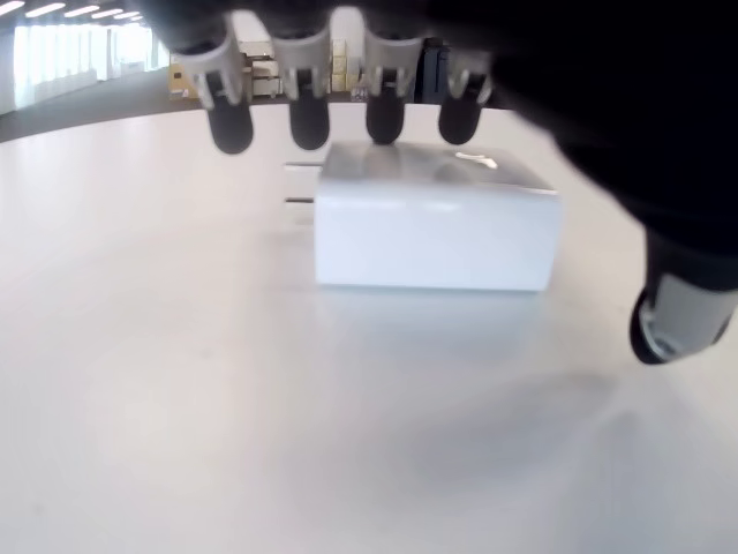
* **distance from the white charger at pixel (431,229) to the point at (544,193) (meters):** 0.034
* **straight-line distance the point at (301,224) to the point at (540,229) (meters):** 0.084
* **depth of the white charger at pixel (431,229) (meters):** 0.130
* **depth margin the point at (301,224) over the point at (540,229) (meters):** 0.042
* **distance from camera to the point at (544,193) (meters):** 0.127
